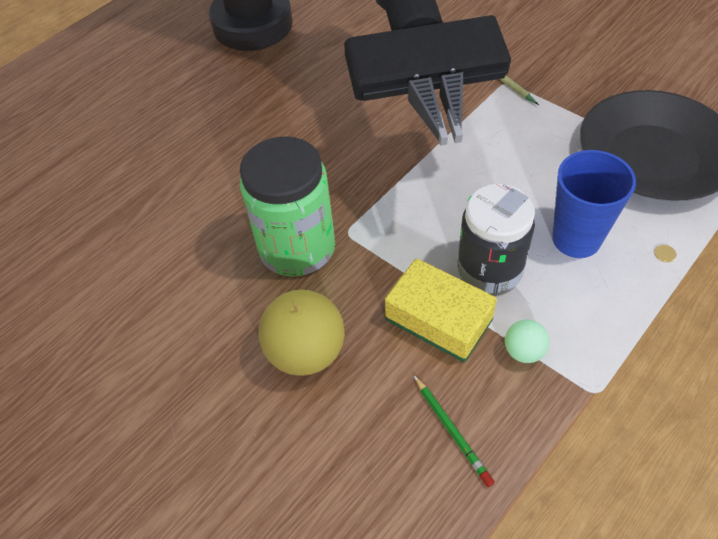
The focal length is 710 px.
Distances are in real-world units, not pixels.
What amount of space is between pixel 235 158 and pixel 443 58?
0.296m

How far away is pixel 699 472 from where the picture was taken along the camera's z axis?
1.299 metres

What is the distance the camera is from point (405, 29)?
2.179 feet

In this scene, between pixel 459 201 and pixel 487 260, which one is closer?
pixel 487 260

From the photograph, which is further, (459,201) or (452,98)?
(459,201)

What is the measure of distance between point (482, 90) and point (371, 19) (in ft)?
0.679

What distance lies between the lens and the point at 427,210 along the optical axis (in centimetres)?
76.9

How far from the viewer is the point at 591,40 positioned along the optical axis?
3.025 feet

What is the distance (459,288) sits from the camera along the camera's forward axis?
2.172 ft

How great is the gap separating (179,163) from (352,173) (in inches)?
8.09

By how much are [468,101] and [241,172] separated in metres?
0.351

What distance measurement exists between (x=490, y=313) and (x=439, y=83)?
21.8 cm

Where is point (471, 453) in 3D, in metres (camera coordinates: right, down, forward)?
(0.096, 0.157, 0.602)

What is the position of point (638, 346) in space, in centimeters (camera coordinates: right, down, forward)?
(57.7, 15.9, 145.6)

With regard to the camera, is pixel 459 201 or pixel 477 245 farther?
pixel 459 201

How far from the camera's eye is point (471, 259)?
66.8 centimetres

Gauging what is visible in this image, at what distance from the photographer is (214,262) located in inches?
29.26

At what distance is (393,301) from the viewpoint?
658 mm

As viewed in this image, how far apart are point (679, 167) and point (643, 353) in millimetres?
759

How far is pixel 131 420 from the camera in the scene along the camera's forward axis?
643 mm

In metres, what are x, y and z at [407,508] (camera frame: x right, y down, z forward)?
(0.040, 0.198, 0.585)
